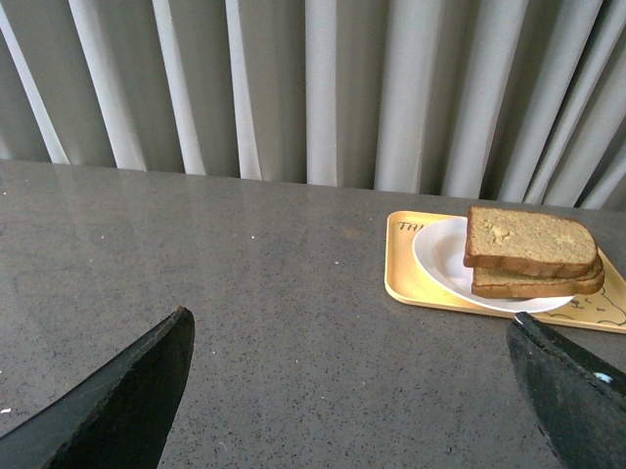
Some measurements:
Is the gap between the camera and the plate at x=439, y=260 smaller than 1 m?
yes

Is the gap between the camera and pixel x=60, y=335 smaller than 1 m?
yes

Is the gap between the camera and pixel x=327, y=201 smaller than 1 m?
yes

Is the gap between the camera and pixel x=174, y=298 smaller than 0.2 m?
no

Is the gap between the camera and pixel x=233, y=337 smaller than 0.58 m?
yes

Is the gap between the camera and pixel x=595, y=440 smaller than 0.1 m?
yes

